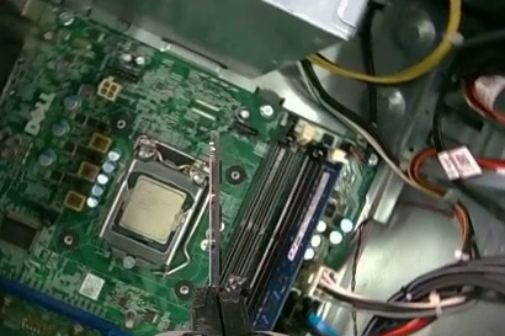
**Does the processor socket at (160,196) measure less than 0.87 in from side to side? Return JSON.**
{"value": false}

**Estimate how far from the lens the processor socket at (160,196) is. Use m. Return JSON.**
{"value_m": 0.287}

